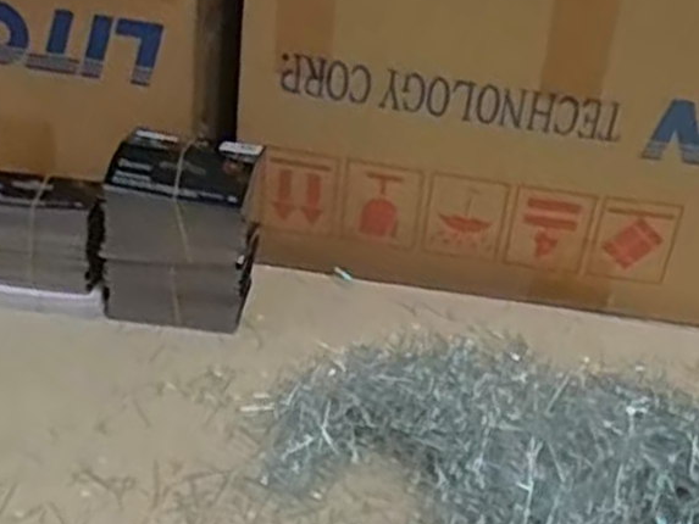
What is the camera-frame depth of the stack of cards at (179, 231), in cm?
72.5
